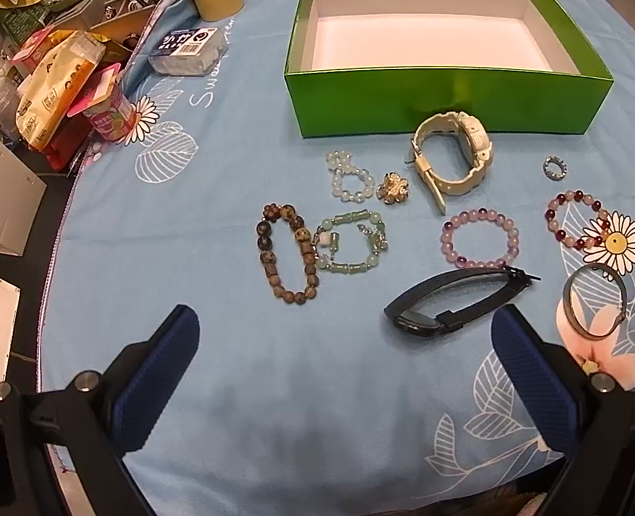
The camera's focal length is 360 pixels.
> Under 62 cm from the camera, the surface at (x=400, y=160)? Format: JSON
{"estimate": true}
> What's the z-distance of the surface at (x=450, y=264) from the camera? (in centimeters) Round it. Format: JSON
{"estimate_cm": 24}
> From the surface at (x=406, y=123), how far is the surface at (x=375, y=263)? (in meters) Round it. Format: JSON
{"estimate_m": 0.12}
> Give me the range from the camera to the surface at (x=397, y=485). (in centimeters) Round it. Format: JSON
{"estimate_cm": 19}
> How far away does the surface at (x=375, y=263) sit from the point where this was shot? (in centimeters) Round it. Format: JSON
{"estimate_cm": 25}
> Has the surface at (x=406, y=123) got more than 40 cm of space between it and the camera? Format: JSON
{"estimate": false}
